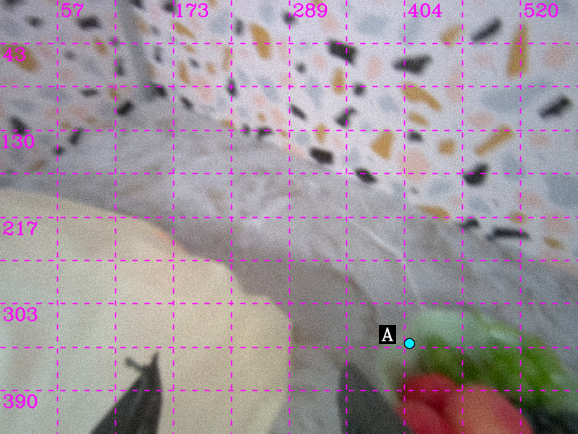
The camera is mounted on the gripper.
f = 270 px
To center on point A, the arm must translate right.
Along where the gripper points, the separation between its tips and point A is 15.8 cm.
